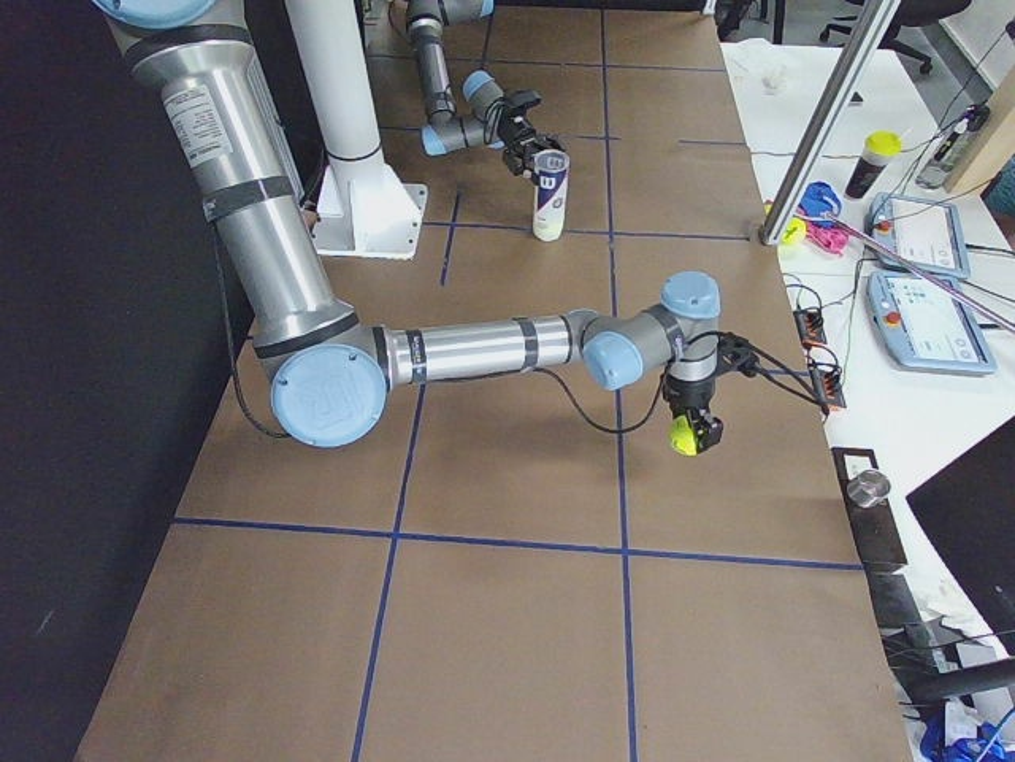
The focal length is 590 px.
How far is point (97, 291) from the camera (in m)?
0.91
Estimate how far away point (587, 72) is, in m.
1.92
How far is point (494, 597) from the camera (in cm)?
96.3
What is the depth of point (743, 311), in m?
1.32
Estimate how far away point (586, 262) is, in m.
1.41
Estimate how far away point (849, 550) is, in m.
1.01
